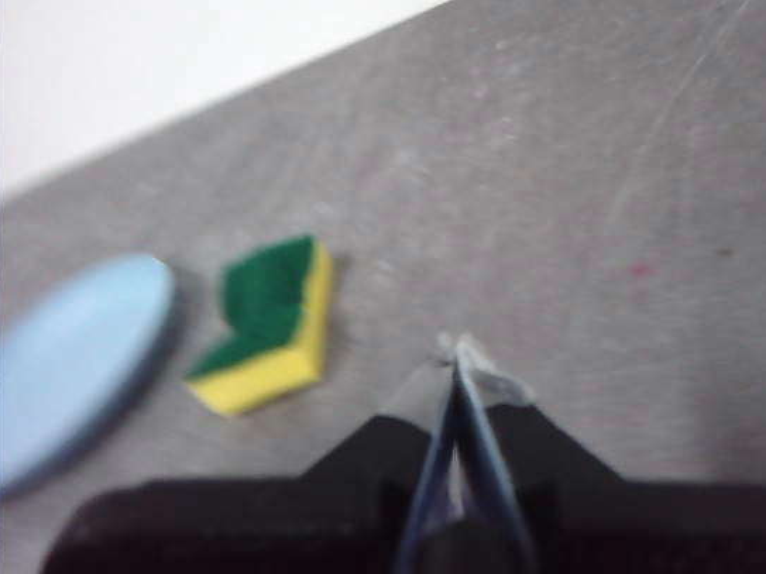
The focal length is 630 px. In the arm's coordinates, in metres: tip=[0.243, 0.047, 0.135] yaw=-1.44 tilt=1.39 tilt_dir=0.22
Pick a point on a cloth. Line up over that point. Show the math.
Cloth: at (270, 325)
Spot straight below the gripper: below the image
Offset right in the image ≈ -0.144 m
Offset up in the image ≈ 0.158 m
Image right, in the arm's axes = (cos(yaw), sin(yaw)) = (cos(-1.44), sin(-1.44)) = (0.130, -0.991)
Image up, in the arm's axes = (-sin(yaw), cos(yaw)) = (0.991, 0.130)
Move = offset right · image right + offset up · image up = -0.144 · (0.130, -0.991) + 0.158 · (0.991, 0.130) = (0.138, 0.163) m
Target = tip + move = (0.243, 0.047) + (0.138, 0.163) = (0.381, 0.210) m
Distance to move = √(0.138² + 0.163²) = 0.214 m
Lined up already (within 0.02 m)? 0.214 ≥ 0.02, so no
